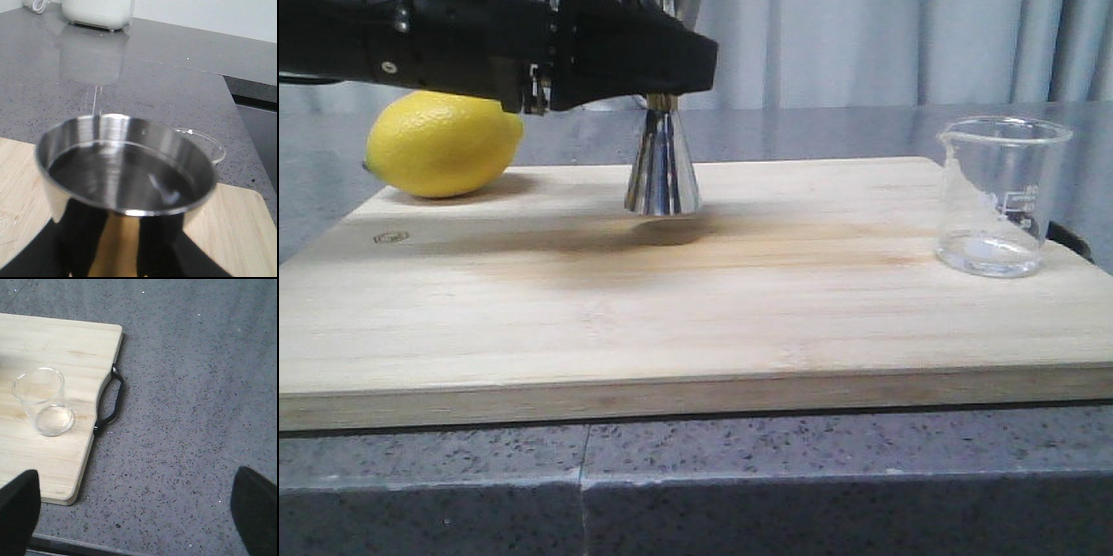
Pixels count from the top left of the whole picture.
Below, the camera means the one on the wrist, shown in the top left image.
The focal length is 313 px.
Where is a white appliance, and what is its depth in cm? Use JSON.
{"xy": [99, 11], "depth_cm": 88.6}
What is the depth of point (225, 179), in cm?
34.8
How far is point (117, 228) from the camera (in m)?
0.07
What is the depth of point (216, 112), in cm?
51.6
